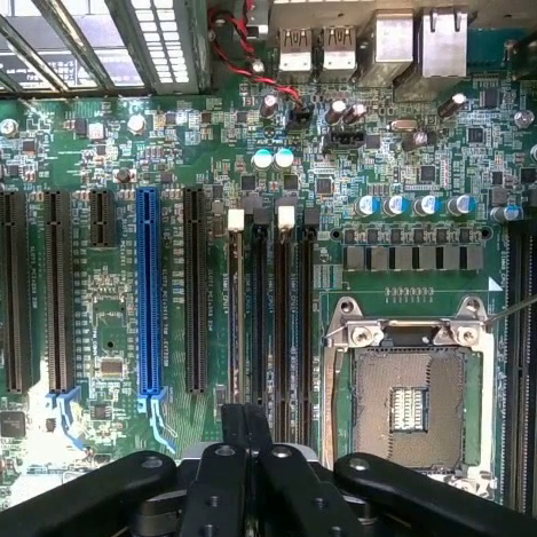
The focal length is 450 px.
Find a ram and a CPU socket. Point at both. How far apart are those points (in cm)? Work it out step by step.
Ram: at (239, 309), depth ≈ 19.9 cm
CPU socket: at (407, 407), depth ≈ 20.1 cm
Offset in the image plane ≈ 8.7 cm
Depth offset = 20.1 - 19.9 = 0.2 cm
Distance = √(offset in the image plane² + depth offset²) = √(8.7² + 0.2²) = 8.7 cm
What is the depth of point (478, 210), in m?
0.198
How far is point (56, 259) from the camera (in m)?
0.200
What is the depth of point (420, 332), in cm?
19.9
